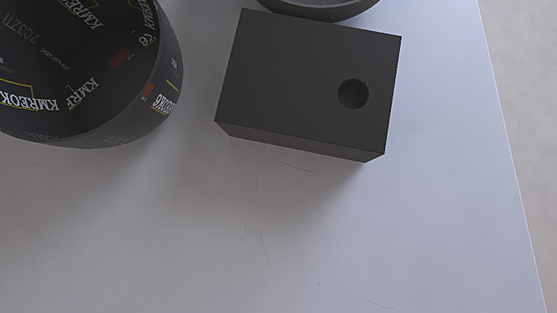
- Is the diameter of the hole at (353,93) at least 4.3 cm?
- No
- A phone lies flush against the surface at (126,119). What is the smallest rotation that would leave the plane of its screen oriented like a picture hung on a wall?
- Approx. 0 deg
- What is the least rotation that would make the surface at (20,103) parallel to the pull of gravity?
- Approx. 7 deg
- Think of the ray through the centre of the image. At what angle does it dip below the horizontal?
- Approx. 83 deg
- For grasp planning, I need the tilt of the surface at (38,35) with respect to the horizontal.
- Approx. 80 deg
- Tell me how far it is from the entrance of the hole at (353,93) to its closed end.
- Approx. 1.0 cm
